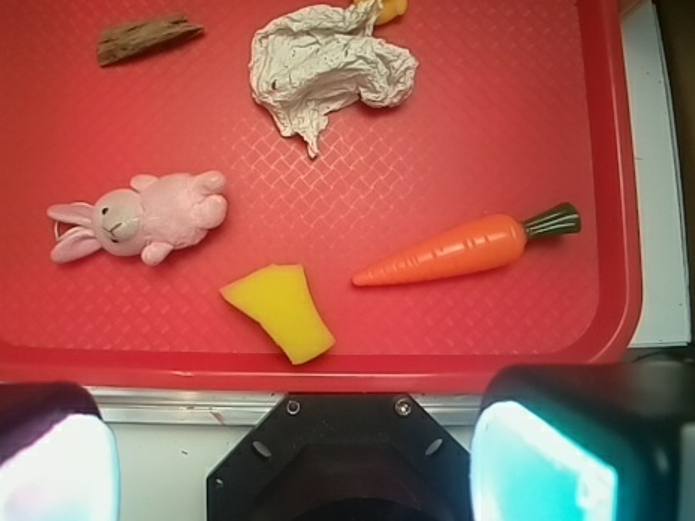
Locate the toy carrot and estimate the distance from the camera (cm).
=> (x=460, y=252), 28 cm
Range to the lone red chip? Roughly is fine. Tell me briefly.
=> This image doesn't seem to have a lone red chip in it.
